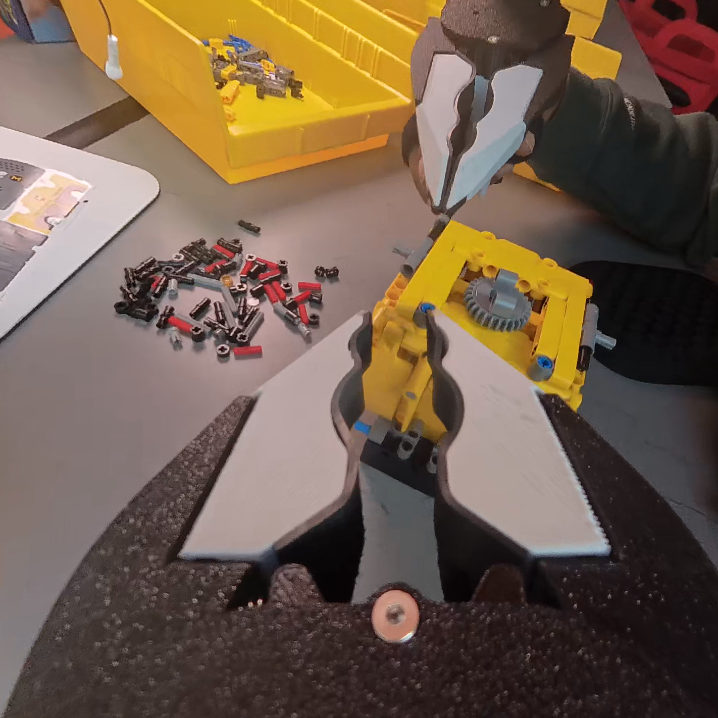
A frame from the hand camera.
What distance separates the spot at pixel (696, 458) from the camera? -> 25.3cm.
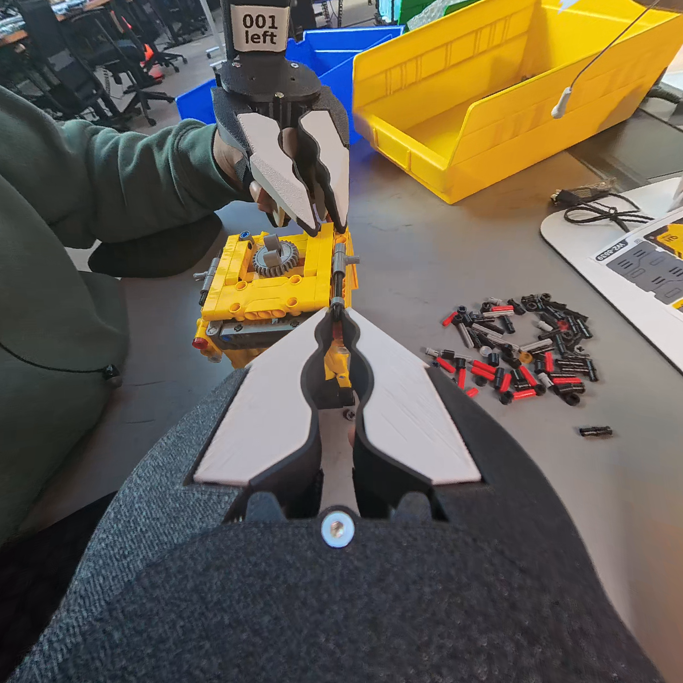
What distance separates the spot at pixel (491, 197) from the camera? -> 33.2cm.
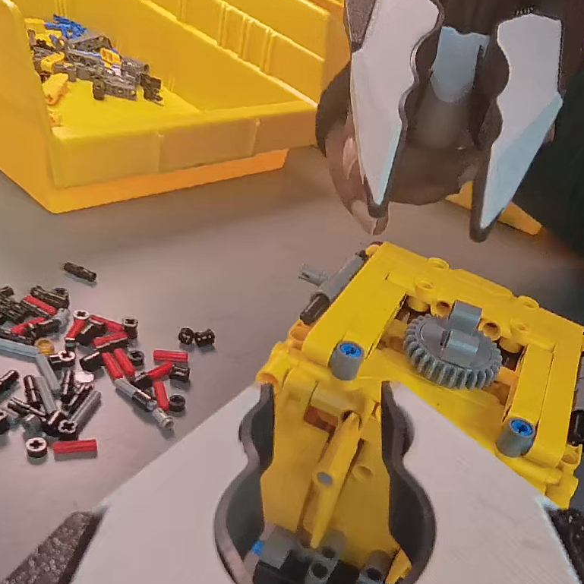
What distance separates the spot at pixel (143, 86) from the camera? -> 54.8cm.
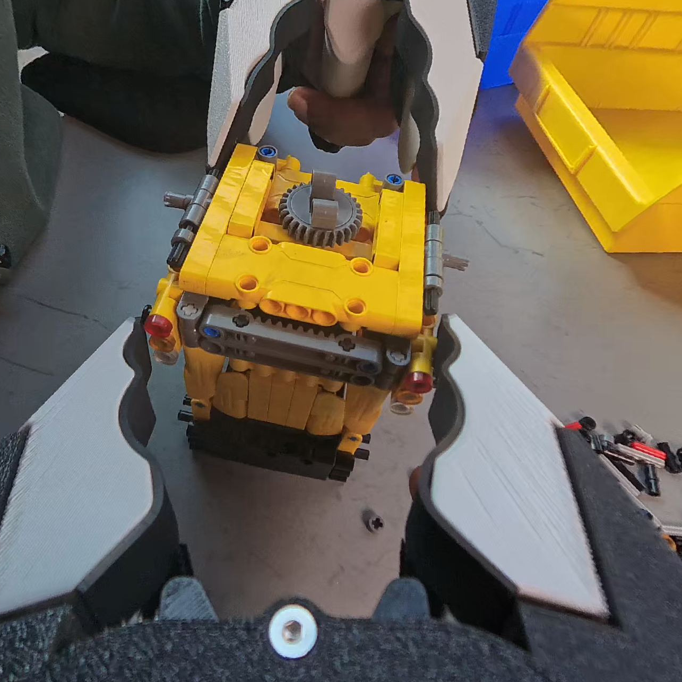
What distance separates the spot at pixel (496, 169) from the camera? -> 37.8cm.
